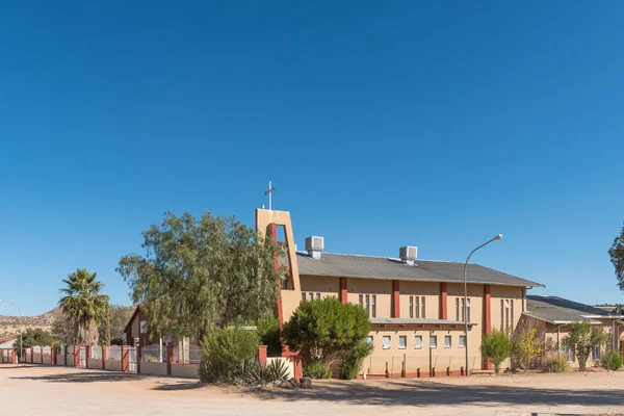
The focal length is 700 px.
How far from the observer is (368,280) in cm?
4947

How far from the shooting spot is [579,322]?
173 ft

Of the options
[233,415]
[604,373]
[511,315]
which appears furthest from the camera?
[511,315]

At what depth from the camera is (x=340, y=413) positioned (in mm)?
23812

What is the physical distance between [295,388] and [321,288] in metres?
15.7

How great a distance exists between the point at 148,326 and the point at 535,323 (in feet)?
105

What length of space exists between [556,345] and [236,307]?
27.8 metres

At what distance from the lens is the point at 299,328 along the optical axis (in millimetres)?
37531

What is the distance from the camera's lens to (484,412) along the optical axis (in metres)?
24.1

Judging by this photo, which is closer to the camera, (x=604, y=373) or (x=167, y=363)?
(x=167, y=363)

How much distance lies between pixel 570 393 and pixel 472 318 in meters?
22.5

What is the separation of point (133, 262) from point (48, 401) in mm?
11933

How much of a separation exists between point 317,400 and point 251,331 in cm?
664

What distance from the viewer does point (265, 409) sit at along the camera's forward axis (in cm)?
2478

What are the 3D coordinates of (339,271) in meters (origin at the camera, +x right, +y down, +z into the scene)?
(1.89, 4.38, 47.78)

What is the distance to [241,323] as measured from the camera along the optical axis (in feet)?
124

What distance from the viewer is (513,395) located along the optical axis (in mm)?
31188

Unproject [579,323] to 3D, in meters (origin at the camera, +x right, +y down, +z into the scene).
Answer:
(19.87, 8.60, 51.75)

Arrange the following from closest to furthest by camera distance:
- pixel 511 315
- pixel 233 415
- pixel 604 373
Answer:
pixel 233 415
pixel 604 373
pixel 511 315

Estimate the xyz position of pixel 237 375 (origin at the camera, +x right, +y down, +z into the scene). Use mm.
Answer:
(-3437, 7764, 32250)

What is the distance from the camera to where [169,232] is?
38094mm

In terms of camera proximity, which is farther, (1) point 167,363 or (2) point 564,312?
(2) point 564,312
